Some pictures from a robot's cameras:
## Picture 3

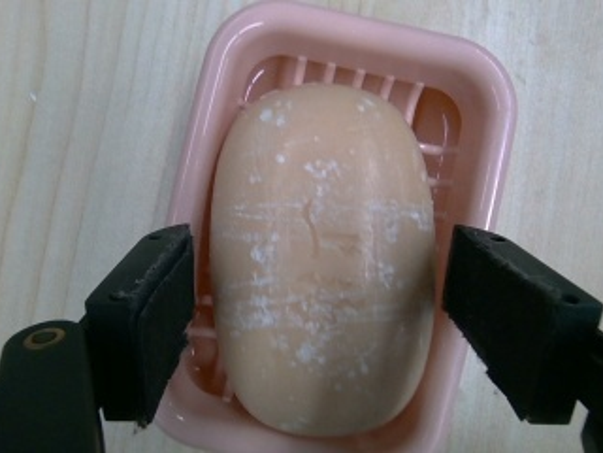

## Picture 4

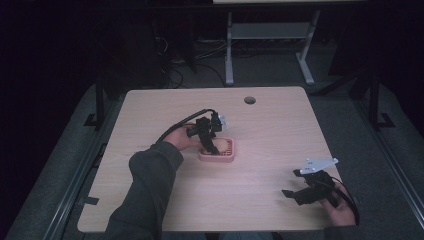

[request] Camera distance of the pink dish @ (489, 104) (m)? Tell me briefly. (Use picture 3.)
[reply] About 0.110 meters.
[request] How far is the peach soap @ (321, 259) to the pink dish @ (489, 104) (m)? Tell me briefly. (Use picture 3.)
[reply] Estimated: 0.068 meters.
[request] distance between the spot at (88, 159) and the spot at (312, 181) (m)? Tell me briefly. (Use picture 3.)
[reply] Best guess: 0.095 meters.
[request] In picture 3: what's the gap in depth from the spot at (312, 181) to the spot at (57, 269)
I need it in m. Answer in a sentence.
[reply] The spot at (57, 269) is 0.057 meters farther back.
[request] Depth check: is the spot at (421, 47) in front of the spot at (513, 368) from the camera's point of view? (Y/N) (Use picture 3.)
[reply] N
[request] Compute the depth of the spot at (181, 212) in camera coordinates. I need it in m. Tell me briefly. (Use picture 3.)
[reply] Estimated at 0.106 meters.
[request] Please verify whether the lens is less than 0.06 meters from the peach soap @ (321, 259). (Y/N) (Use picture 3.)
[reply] N
